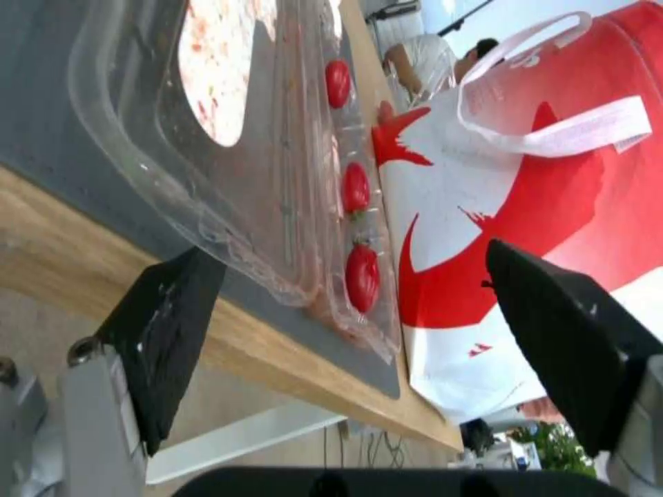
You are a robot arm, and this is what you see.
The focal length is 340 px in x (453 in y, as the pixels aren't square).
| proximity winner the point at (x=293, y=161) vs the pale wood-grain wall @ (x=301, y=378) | not in view |
